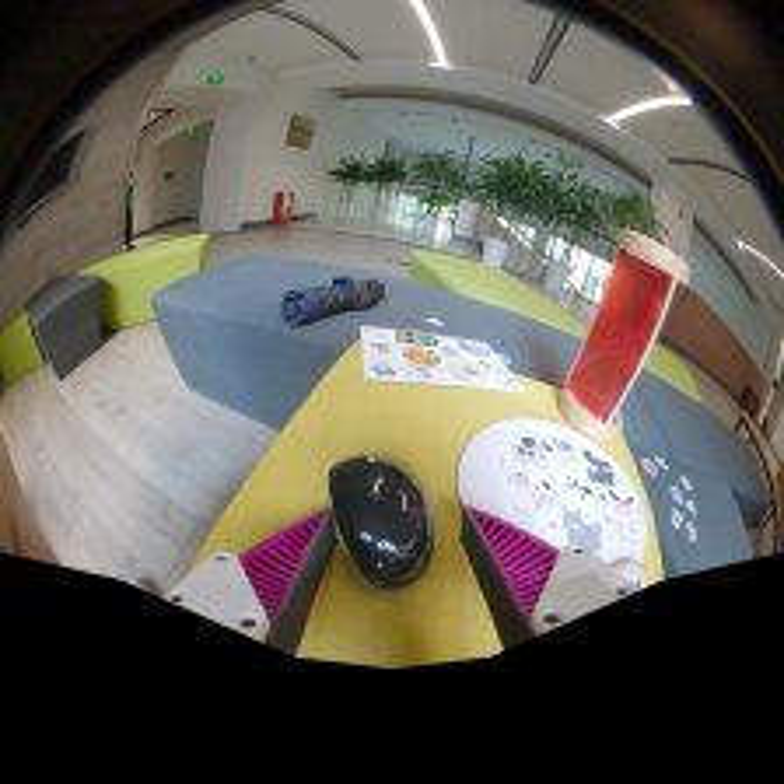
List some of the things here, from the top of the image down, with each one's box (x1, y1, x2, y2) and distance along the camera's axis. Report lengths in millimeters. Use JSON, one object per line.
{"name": "green potted plant", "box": [406, 154, 462, 234], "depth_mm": 5007}
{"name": "green potted plant", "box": [472, 154, 532, 266], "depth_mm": 2927}
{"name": "green potted plant", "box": [536, 154, 595, 290], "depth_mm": 2916}
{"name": "green potted plant", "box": [329, 158, 368, 220], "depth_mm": 5169}
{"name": "green potted plant", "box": [364, 158, 406, 224], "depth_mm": 5074}
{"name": "red fire extinguisher box", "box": [273, 192, 294, 224], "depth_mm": 4147}
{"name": "red hourglass", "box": [560, 231, 690, 441], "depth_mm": 269}
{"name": "lime green bench", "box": [410, 252, 700, 402], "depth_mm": 1077}
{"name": "blue-gray bench", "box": [154, 256, 770, 528], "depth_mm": 569}
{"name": "white sticker sheet", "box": [360, 326, 525, 392], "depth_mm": 390}
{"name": "round white sticker sheet", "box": [458, 420, 648, 564], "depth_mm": 255}

